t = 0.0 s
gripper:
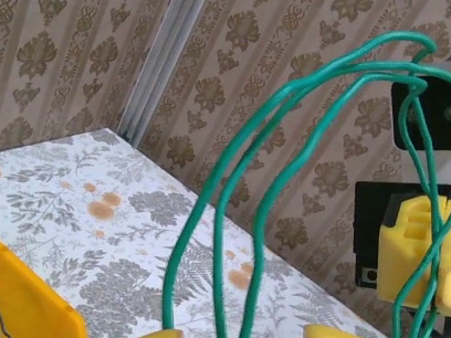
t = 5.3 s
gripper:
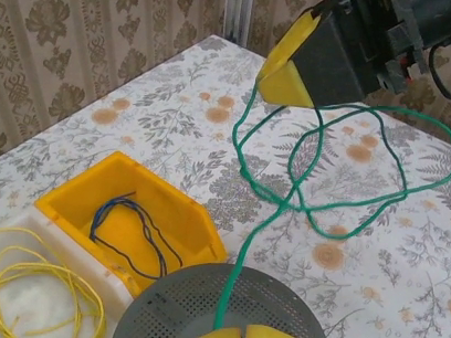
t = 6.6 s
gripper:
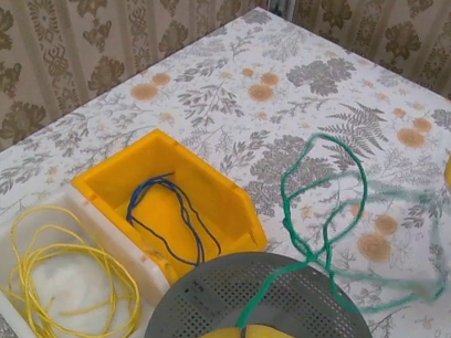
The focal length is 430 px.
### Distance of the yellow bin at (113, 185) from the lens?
That's 49 centimeters.

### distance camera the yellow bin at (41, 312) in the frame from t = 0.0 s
Roughly 39 centimeters.

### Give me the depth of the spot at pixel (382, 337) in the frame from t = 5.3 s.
About 47 centimeters.

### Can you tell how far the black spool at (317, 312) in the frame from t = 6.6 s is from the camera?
The black spool at (317, 312) in the frame from t = 6.6 s sits about 38 centimeters away.

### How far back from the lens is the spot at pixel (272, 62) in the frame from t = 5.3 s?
30 centimeters from the camera.

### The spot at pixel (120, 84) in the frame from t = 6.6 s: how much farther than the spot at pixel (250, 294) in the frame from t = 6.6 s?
Roughly 30 centimeters farther from the camera.

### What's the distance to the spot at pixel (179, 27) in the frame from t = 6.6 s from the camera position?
Roughly 72 centimeters from the viewpoint.

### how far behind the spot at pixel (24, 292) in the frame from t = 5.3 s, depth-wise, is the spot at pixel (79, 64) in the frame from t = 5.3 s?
by 19 centimeters

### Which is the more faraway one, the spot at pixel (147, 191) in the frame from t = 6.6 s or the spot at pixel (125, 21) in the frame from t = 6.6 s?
The spot at pixel (125, 21) in the frame from t = 6.6 s, I'd say.

